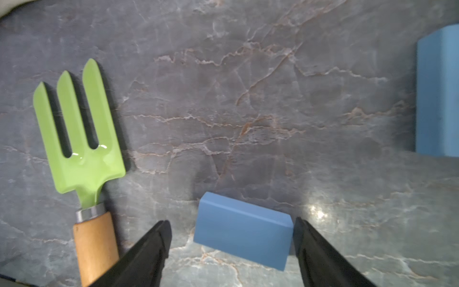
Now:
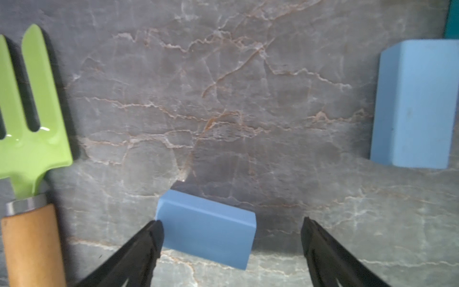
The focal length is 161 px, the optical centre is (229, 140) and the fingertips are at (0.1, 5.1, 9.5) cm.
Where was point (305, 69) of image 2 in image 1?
[336, 67]
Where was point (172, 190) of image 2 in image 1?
[209, 192]
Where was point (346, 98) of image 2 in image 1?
[382, 91]
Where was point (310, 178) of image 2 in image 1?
[351, 175]
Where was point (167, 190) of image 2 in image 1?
[205, 193]
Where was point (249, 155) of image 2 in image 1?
[286, 156]
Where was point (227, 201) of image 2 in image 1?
[266, 202]
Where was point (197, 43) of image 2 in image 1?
[228, 56]
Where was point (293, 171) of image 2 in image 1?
[332, 169]
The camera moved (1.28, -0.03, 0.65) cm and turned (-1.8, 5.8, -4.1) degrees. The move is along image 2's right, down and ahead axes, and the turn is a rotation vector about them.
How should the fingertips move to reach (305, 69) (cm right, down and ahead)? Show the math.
Same point in image 1: (336, 67)
Lens distortion: small
Without the rotation = (336, 67) rotated by (1.8, -5.8, 4.1) degrees = (320, 72)
Shift in x = 320 - 305 = 15 px
Pixels from centre = 320 - 229 = 91 px
Depth = (focal length * move right - pixels from centre * move ahead) / shift = (161 * 1.28 - 91 * 0.65) / 15 = (206.08 - 59.15) / 15 = 146.93 / 15 = 9.8 cm
Right of the camera ≈ 4.6 cm
Down from the camera ≈ -4.0 cm
From the fingertips = (right, down, depth) - fingertips = (4.6, -4.0, 9.8) - (0.1, 5.1, 9.5) = (4.5, -9.1, 0.3) cm
Between the fingers? no
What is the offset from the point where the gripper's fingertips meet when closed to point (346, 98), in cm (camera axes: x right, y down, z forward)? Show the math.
Same point in image 1: (382, 91)
Lens distortion: small
Without the rotation = (382, 91) rotated by (1.8, -5.8, 4.1) degrees = (358, 100)
Shift in x = 358 - 346 = 12 px
Pixels from centre = 358 - 229 = 129 px
Depth = (focal length * move right - pixels from centre * move ahead) / shift = (161 * 1.28 - 129 * 0.65) / 12 = (206.08 - 83.85) / 12 = 122.23 / 12 = 10.2 cm
Right of the camera ≈ 7.4 cm
Down from the camera ≈ -2.5 cm
From the fingertips = (right, down, depth) - fingertips = (7.4, -2.5, 10.2) - (0.1, 5.1, 9.5) = (7.3, -7.6, 0.7) cm
Between the fingers? no
